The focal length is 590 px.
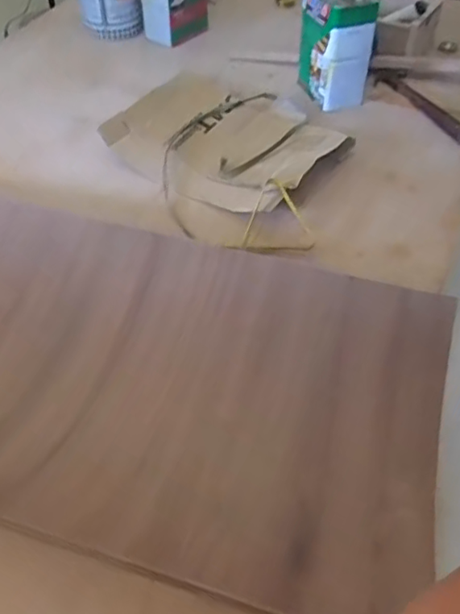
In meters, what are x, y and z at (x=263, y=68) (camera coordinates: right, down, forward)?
(0.085, -0.598, 1.450)

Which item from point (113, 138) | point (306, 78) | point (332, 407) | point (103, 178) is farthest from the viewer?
point (306, 78)

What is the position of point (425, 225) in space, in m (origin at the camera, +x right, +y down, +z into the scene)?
(0.406, -0.170, 1.212)

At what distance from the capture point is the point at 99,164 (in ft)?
3.617

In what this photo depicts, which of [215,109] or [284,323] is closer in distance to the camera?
[284,323]

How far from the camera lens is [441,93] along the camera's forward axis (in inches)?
57.03

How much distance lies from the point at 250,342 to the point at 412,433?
10.08 inches

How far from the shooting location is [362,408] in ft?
2.704

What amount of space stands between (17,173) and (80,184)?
0.445ft

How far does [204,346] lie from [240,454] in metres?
0.164

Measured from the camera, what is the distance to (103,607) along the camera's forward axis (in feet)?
2.032

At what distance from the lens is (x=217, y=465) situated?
70.7cm

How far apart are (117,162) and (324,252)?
0.448 metres

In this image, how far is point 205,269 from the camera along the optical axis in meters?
0.857

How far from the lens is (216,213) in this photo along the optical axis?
1050mm

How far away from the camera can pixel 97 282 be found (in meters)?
0.842

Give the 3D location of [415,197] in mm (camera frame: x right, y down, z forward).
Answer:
(370, -219, 1163)

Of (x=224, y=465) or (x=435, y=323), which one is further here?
(x=435, y=323)

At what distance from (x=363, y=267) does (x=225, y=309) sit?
0.887 ft

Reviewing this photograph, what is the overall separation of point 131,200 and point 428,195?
1.924ft

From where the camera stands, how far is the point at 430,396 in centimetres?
85.6

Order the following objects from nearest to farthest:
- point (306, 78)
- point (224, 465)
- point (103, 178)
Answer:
point (224, 465), point (103, 178), point (306, 78)
